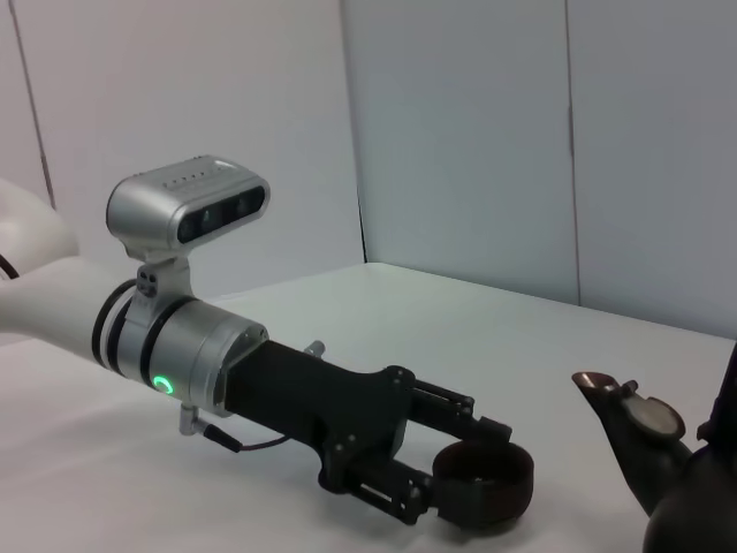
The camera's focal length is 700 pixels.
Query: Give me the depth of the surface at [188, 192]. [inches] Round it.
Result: Its depth is about 14 inches.
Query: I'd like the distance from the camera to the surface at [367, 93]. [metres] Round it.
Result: 0.94 metres, roughly.
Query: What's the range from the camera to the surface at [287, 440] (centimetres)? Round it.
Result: 48 centimetres or so.
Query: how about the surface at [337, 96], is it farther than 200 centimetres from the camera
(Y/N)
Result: N
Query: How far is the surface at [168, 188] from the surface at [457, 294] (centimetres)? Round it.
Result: About 50 centimetres apart.
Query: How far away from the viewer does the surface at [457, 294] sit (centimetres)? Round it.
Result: Approximately 81 centimetres.
